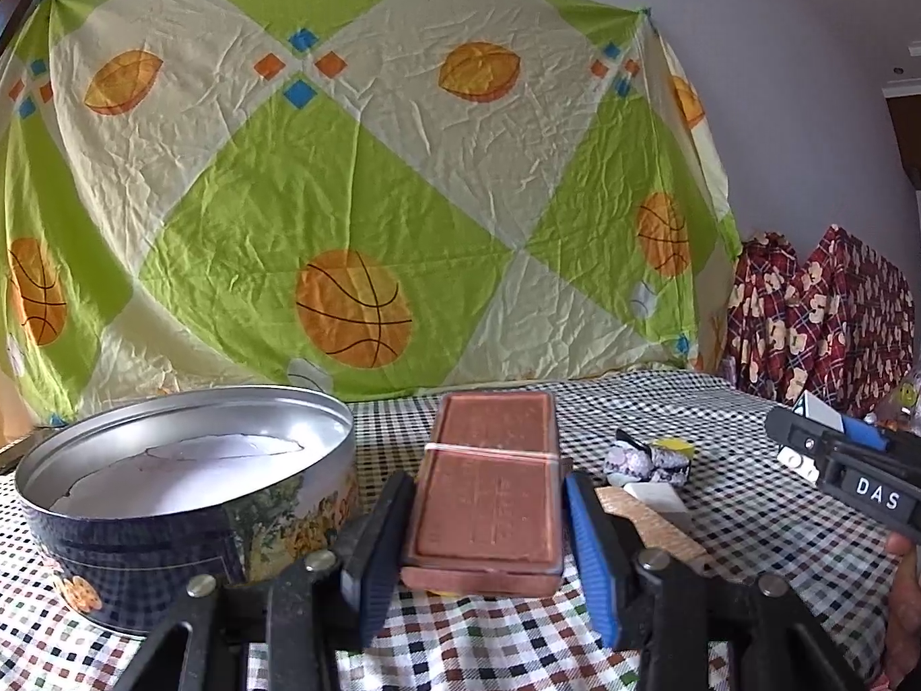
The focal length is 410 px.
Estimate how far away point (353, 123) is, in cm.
46.1
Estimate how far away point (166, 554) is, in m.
0.12
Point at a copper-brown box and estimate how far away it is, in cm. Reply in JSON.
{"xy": [486, 526], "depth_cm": 10.5}
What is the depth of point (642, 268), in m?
0.68
